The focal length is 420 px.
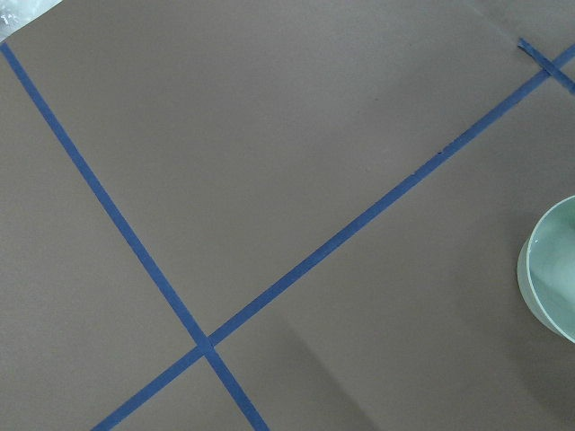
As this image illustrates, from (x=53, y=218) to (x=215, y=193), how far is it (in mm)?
156

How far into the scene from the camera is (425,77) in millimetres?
396

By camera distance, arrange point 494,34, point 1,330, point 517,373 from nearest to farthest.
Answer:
point 517,373 → point 1,330 → point 494,34

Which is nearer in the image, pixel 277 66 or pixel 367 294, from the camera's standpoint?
pixel 367 294

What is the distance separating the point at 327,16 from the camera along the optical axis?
1.390 ft

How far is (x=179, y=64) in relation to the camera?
16.75 inches

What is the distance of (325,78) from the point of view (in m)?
0.406

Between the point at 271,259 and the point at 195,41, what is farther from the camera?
the point at 195,41

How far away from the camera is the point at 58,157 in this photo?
41.0 cm

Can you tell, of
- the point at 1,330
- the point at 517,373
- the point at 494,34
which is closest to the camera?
the point at 517,373

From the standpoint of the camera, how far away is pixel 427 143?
0.379 m

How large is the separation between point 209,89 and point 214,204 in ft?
0.393

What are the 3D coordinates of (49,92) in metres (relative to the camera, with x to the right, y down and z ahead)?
(-0.246, -0.130, 0.431)

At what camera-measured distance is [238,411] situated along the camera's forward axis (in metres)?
0.335

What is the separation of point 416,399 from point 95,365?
0.266 meters

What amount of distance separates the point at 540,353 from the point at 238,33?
39.9 cm

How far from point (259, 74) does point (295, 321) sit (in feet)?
0.790

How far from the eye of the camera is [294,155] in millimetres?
388

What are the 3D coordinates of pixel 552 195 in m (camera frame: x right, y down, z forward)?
(0.227, -0.019, 0.357)

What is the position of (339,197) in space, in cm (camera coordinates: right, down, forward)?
(4.6, -1.8, 37.3)

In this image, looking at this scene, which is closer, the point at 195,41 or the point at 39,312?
the point at 39,312

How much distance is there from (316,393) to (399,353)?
74 mm

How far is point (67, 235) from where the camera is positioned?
38.8 centimetres
